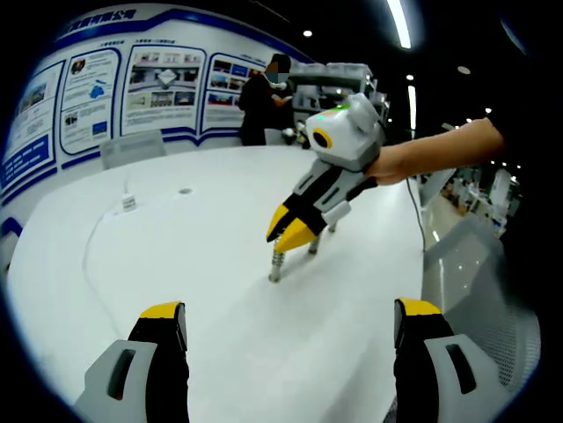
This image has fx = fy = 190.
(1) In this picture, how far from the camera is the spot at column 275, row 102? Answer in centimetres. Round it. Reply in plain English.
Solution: It's roughly 138 cm from the lens.
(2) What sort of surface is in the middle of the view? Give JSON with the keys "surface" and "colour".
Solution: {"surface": "tabletop", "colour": "white"}
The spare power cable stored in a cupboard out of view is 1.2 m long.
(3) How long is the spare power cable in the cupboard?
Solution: The spare power cable is 1.2 m long.
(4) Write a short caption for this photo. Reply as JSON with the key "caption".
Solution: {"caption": "A hand holds a gripper with yellow tips over a metal pin on a white table"}
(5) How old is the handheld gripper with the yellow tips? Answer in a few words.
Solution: Can't tell from the photo.
